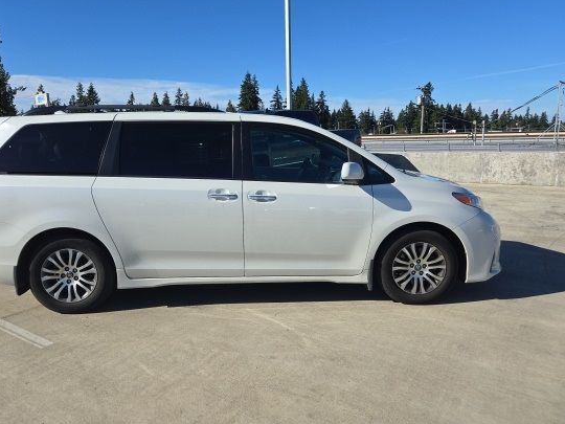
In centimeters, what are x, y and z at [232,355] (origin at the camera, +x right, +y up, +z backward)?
(-37, -106, -362)

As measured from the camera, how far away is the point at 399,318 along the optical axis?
4.33 meters

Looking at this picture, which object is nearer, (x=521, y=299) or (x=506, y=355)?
(x=506, y=355)

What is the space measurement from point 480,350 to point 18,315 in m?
3.95

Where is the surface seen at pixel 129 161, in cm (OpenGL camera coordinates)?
(-138, 45, -437)

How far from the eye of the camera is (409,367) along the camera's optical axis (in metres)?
3.45

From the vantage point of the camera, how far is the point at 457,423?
283cm

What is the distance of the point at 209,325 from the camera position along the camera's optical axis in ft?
13.7

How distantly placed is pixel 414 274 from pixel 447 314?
44cm

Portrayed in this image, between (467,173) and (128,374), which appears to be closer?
(128,374)

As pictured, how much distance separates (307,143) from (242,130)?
0.62 meters

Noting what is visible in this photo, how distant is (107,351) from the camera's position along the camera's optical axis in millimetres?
3673

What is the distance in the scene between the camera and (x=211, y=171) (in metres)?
4.40

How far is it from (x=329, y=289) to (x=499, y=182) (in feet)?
32.0

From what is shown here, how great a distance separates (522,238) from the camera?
7433mm

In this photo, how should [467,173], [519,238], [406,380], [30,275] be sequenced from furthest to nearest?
1. [467,173]
2. [519,238]
3. [30,275]
4. [406,380]

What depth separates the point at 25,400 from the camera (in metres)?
3.01

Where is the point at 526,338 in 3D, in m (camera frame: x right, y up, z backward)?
(1.92, -1.00, -3.94)

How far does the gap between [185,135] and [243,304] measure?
1676 mm

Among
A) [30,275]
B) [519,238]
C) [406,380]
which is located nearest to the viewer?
[406,380]

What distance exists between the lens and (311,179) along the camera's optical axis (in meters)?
4.46

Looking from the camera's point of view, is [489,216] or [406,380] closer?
[406,380]

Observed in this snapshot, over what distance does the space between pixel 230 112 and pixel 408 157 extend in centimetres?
1097
